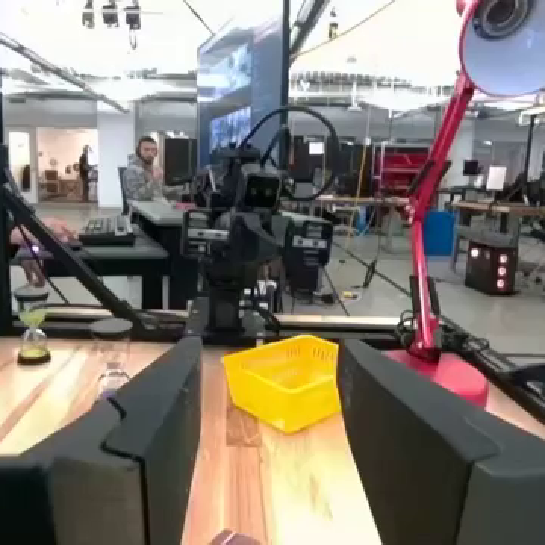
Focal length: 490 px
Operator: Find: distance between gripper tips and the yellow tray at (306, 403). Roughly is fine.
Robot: 44 cm
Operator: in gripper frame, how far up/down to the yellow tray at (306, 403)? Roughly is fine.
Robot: down 26 cm
